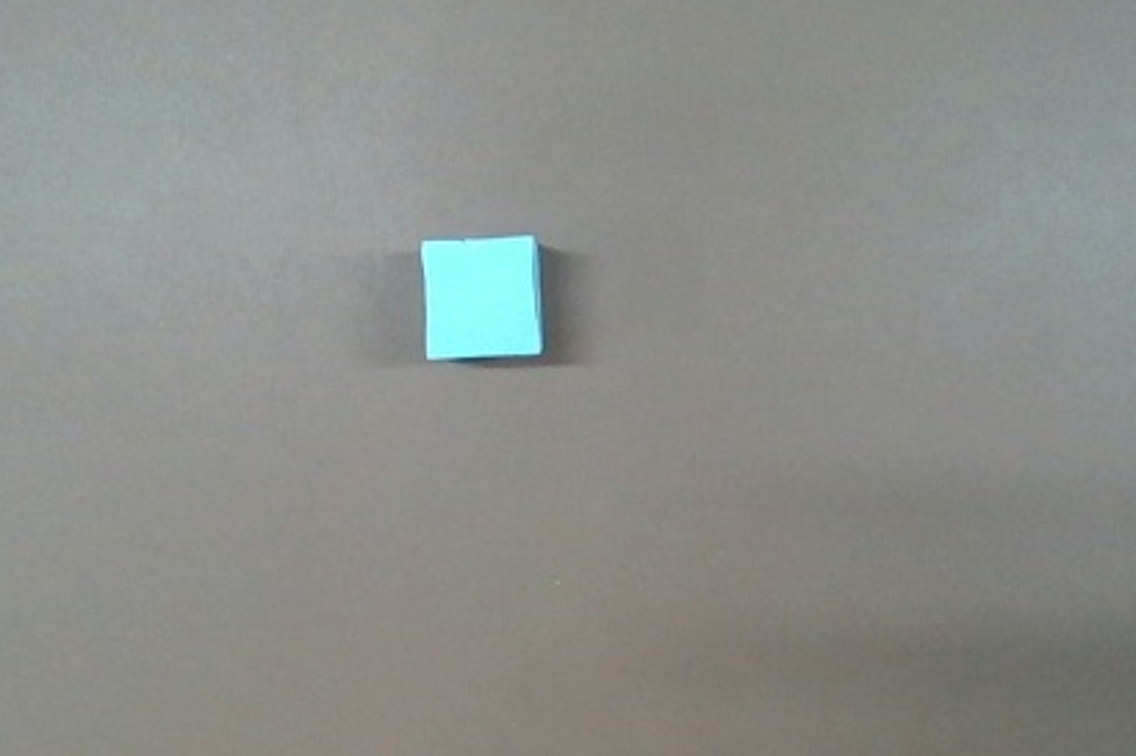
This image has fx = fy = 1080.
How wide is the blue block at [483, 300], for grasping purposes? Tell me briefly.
Just about 6.3 cm.
